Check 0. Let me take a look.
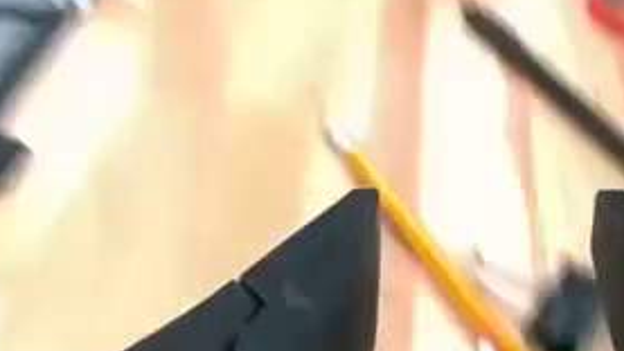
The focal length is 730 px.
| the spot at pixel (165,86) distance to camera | 34.3 centimetres. |
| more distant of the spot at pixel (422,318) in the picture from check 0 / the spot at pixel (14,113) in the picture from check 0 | The spot at pixel (14,113) in the picture from check 0. |
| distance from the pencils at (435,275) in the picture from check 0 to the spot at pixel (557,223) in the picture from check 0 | 5.5 centimetres. |
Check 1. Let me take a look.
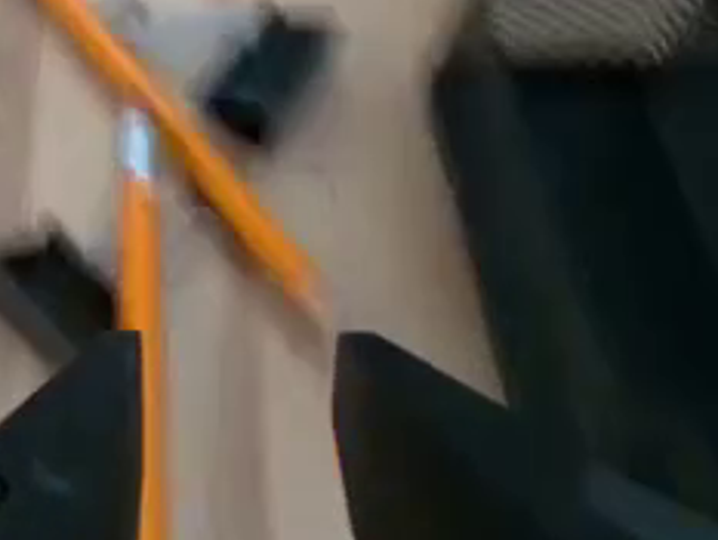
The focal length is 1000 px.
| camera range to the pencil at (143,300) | 18.1 centimetres. |
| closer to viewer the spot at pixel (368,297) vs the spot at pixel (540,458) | The spot at pixel (540,458). |
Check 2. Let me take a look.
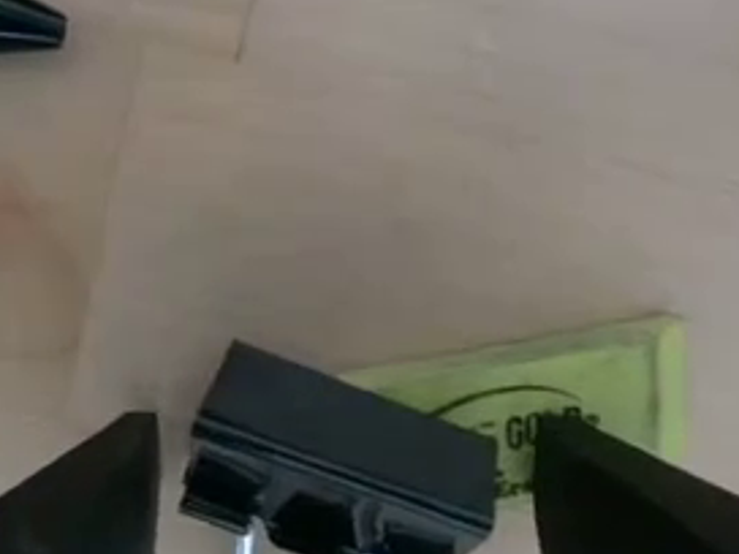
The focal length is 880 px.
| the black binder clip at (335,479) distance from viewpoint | 8.7 centimetres. |
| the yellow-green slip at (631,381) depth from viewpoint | 11.2 centimetres. |
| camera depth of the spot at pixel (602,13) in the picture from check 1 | 22.6 centimetres. |
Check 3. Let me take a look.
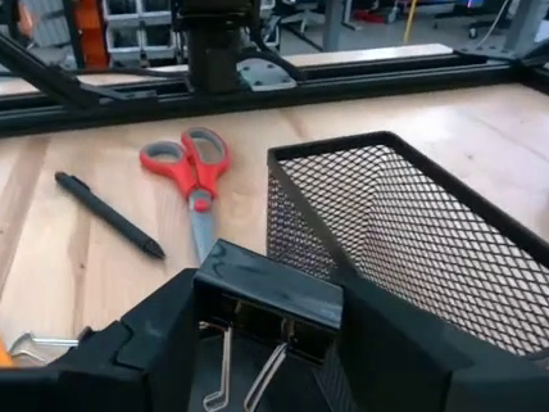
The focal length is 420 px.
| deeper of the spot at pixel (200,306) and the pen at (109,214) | The pen at (109,214). |
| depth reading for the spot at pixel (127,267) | 24.1 centimetres. |
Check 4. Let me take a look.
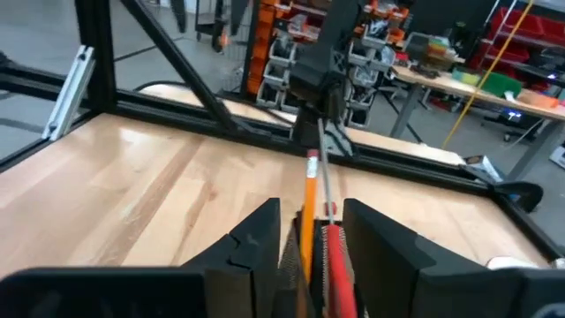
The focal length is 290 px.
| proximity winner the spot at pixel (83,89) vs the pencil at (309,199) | The pencil at (309,199). |
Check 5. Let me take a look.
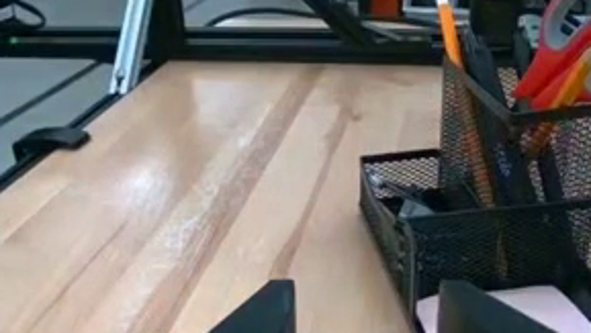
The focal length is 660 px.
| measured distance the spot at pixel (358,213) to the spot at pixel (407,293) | 10.6 centimetres. |
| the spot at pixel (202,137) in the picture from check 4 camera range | 48.9 centimetres. |
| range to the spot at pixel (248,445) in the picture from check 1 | 18.5 centimetres. |
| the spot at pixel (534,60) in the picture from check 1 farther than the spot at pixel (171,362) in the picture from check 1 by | 4.2 centimetres. |
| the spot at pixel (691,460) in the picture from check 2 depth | 11.8 centimetres. |
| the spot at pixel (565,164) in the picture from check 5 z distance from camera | 33.2 centimetres. |
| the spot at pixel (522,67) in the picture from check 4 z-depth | 347.4 centimetres. |
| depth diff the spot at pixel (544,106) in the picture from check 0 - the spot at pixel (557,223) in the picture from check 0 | 4.6 centimetres. |
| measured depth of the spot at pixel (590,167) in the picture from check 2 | 10.4 centimetres. |
